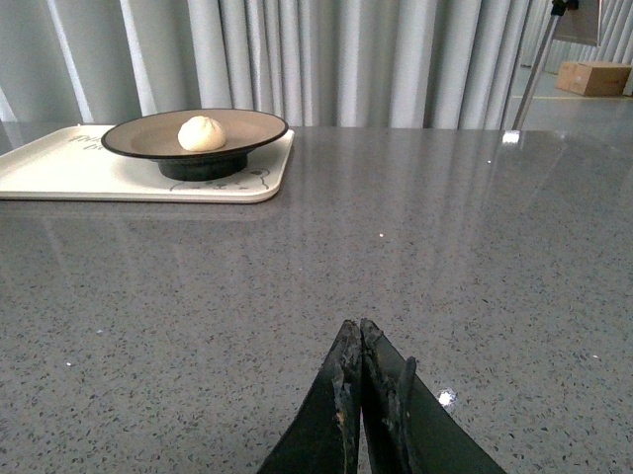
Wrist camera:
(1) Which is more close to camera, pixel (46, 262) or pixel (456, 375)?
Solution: Pixel (456, 375)
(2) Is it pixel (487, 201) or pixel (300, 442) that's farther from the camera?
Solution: Pixel (487, 201)
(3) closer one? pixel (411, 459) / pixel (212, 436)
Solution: Pixel (411, 459)
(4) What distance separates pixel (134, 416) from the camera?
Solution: 20.0 centimetres
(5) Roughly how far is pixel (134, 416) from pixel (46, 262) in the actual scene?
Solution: 19.4 centimetres
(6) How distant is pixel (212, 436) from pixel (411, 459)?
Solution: 15.9 centimetres
